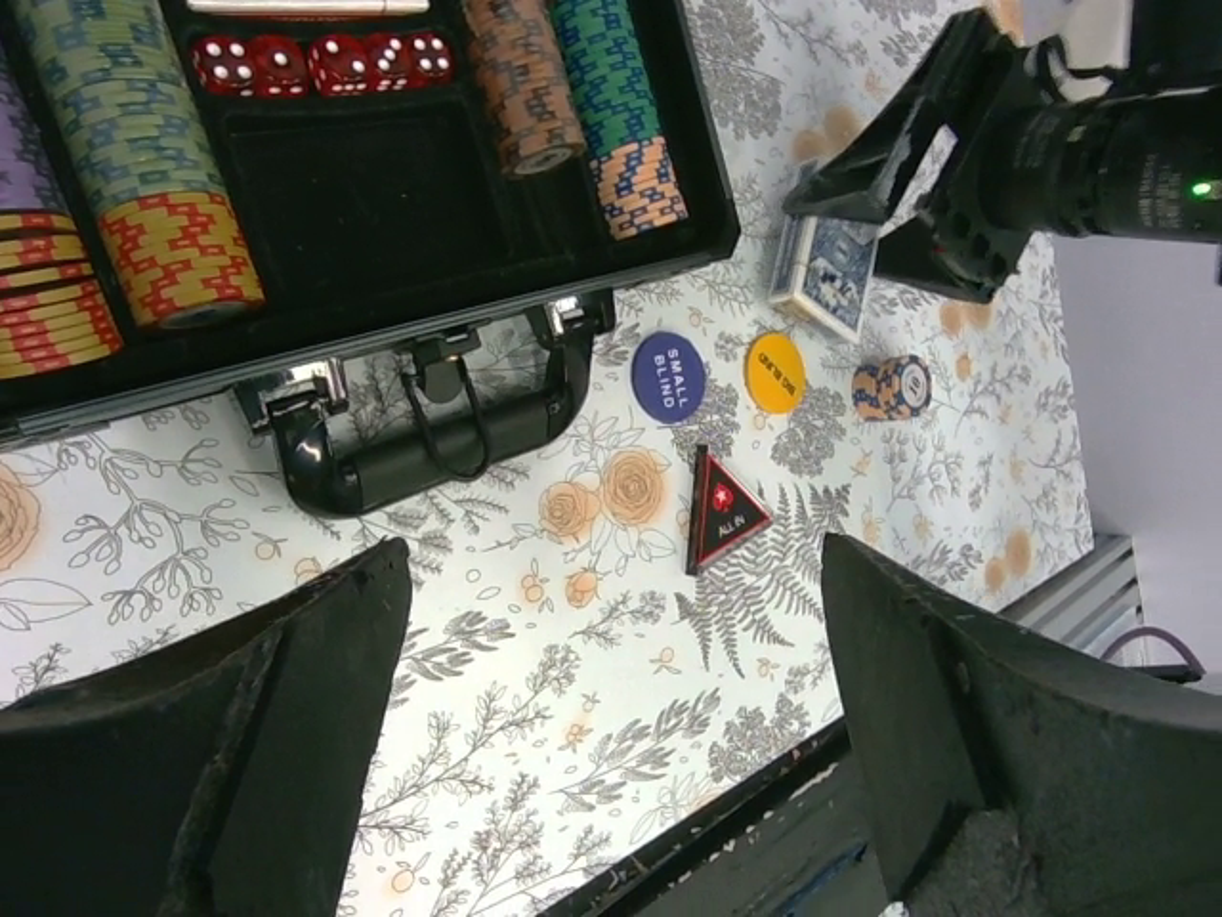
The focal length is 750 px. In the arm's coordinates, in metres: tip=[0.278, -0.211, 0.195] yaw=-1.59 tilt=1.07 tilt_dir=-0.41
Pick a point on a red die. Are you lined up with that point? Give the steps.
Red die: at (340, 67)
Where the gripper would land if lowered straight down: (352, 539)
Offset right in the image: about -0.018 m
Offset up in the image: about 0.177 m
Image right, in the arm's axes = (cos(yaw), sin(yaw)) = (cos(-1.59), sin(-1.59)) = (-0.019, -1.000)
Image up, in the arm's axes = (-sin(yaw), cos(yaw)) = (1.000, -0.019)
Move = offset right * image right + offset up * image up = -0.018 * (-0.019, -1.000) + 0.177 * (1.000, -0.019) = (0.177, 0.015) m
Goal = tip + move = (0.278, -0.211) + (0.177, 0.015) = (0.455, -0.196) m
Length of the move = sqrt(0.177^2 + 0.015^2) = 0.178 m
Lined up (within 0.02 m)? 0.178 >= 0.02, so no
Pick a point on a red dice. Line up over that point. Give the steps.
Red dice: at (218, 56)
Where the gripper would land if lowered straight down: (352, 539)
Offset right in the image: about -0.059 m
Offset up in the image: about 0.167 m
Image right, in the arm's axes = (cos(yaw), sin(yaw)) = (cos(-1.59), sin(-1.59)) = (-0.019, -1.000)
Image up, in the arm's axes = (-sin(yaw), cos(yaw)) = (1.000, -0.019)
Move = offset right * image right + offset up * image up = -0.059 * (-0.019, -1.000) + 0.167 * (1.000, -0.019) = (0.168, 0.056) m
Goal = tip + move = (0.278, -0.211) + (0.168, 0.056) = (0.446, -0.155) m
Length of the move = sqrt(0.168^2 + 0.056^2) = 0.177 m
Lined up to begin with (within 0.02 m)? 0.177 >= 0.02, so no
